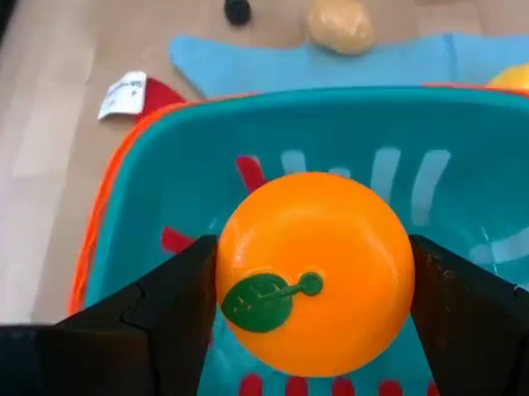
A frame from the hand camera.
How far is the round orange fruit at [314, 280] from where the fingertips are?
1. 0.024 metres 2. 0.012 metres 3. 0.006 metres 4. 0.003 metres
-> 1
